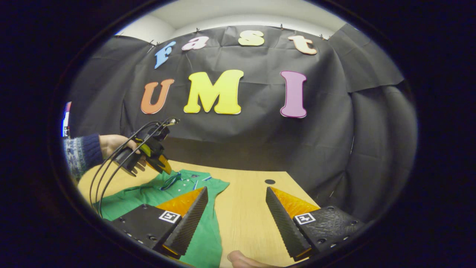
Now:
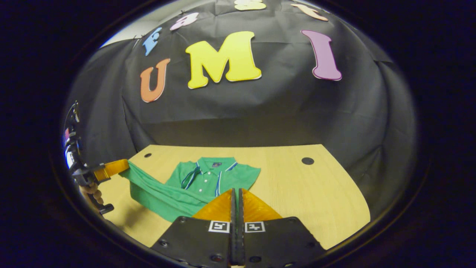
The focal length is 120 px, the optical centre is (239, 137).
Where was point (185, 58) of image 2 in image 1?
[186, 84]
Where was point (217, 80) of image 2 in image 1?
[207, 110]
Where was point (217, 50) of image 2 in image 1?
[212, 83]
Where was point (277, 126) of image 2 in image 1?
[247, 152]
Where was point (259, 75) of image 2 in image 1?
[239, 111]
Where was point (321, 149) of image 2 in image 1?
[284, 175]
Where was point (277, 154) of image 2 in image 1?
[244, 174]
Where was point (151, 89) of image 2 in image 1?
[152, 103]
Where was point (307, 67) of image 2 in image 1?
[277, 107]
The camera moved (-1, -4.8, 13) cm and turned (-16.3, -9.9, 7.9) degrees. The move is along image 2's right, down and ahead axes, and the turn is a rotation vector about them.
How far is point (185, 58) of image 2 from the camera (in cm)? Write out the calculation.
In image 1: (186, 84)
Lens distortion: too large to triangulate
Depth by eye ≈ 44.5 cm
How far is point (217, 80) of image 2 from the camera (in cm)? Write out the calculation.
In image 1: (207, 110)
Lens distortion: too large to triangulate
Depth by eye ≈ 45.9 cm
